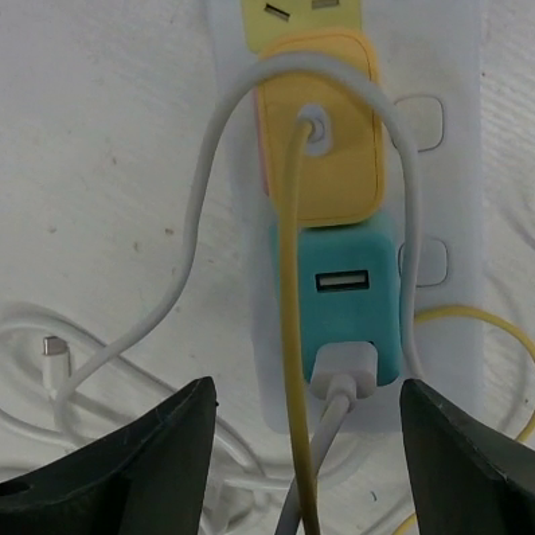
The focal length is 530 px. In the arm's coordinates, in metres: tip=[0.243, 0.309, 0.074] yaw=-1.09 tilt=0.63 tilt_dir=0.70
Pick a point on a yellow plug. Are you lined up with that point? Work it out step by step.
Yellow plug: at (344, 179)
Going straight down, the gripper lands at: (333, 331)
Error right in the image ~ 0.010 m
Error up in the image ~ 0.058 m
Image right, in the arm's axes = (cos(yaw), sin(yaw)) = (cos(-1.09), sin(-1.09)) = (0.462, -0.887)
Image up, in the arm's axes = (-sin(yaw), cos(yaw)) = (0.887, 0.462)
Move = error right * image right + error up * image up = 0.010 * (0.462, -0.887) + 0.058 * (0.887, 0.462) = (0.056, 0.018) m
New position = tip + move = (0.243, 0.309) + (0.056, 0.018) = (0.299, 0.327) m
Length of the move = sqrt(0.056**2 + 0.018**2) = 0.059 m
Lined up (within 0.02 m)? 0.059 >= 0.02, so no
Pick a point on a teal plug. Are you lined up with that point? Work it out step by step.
Teal plug: at (347, 262)
Going straight down, the gripper lands at: (333, 331)
Error right in the image ~ 0.012 m
Error up in the image ~ 0.038 m
Image right, in the arm's axes = (cos(yaw), sin(yaw)) = (cos(-1.09), sin(-1.09)) = (0.462, -0.887)
Image up, in the arm's axes = (-sin(yaw), cos(yaw)) = (0.887, 0.462)
Move = error right * image right + error up * image up = 0.012 * (0.462, -0.887) + 0.038 * (0.887, 0.462) = (0.039, 0.007) m
New position = tip + move = (0.243, 0.309) + (0.039, 0.007) = (0.282, 0.316) m
Length of the move = sqrt(0.039**2 + 0.007**2) = 0.040 m
Lined up (within 0.02 m)? 0.040 >= 0.02, so no
